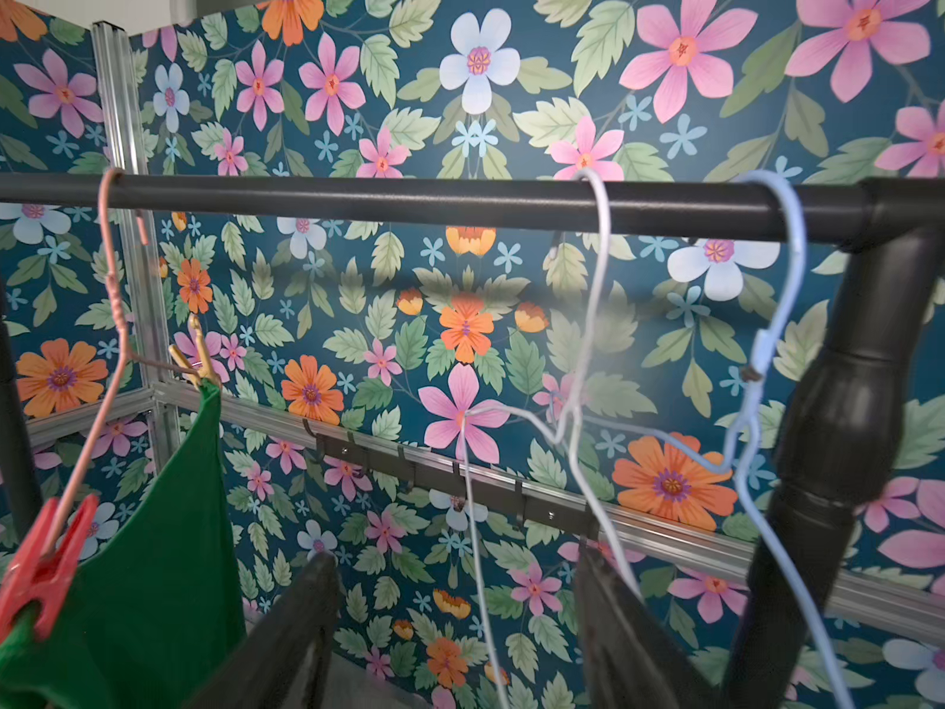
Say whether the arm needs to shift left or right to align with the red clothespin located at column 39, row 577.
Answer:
Left, no doubt.
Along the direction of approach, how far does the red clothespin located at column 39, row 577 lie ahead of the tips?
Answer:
That'd be 3.9 cm.
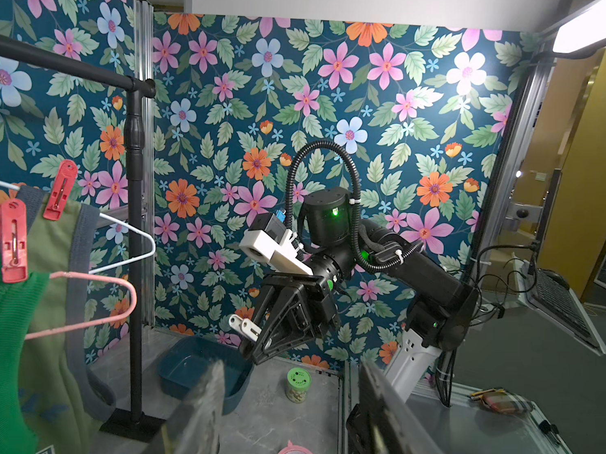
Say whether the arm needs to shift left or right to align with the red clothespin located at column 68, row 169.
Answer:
Left, no doubt.
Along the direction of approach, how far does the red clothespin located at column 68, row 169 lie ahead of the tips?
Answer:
That'd be 19.0 cm.
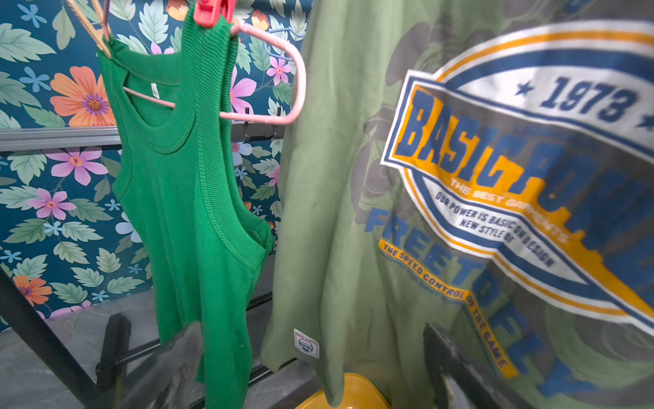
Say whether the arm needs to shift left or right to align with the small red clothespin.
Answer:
Left, no doubt.
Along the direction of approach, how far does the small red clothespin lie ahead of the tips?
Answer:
That'd be 11.3 cm.
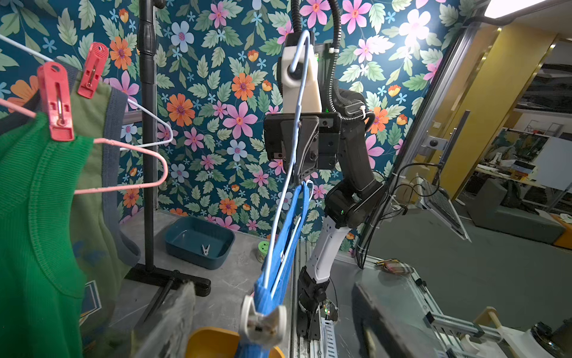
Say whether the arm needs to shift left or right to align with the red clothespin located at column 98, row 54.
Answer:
Left, no doubt.
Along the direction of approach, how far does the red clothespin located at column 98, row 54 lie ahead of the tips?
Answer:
That'd be 18.7 cm.
